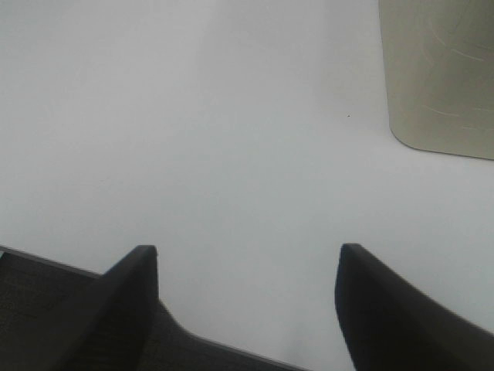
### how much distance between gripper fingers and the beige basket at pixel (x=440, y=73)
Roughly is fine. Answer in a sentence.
The distance from the fingertips to the beige basket at pixel (x=440, y=73) is 12 inches.

